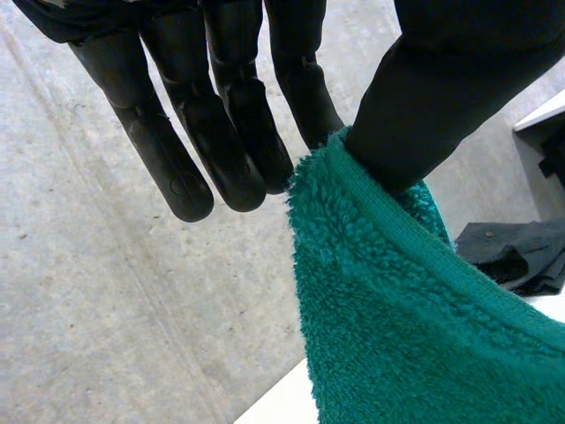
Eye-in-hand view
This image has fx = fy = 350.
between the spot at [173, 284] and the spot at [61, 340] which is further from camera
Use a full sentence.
Of the spot at [173, 284] and the spot at [61, 340], the one sitting further away is the spot at [173, 284].
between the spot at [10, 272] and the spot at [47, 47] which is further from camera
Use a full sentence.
Of the spot at [10, 272] and the spot at [47, 47], the one sitting further away is the spot at [47, 47].
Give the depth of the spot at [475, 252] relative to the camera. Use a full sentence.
Along the camera's viewing axis, the spot at [475, 252] is 0.635 metres out.
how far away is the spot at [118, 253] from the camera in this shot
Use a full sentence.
From the lens, the spot at [118, 253] is about 0.645 metres away.
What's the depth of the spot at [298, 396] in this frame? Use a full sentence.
The image puts the spot at [298, 396] at a depth of 0.636 metres.
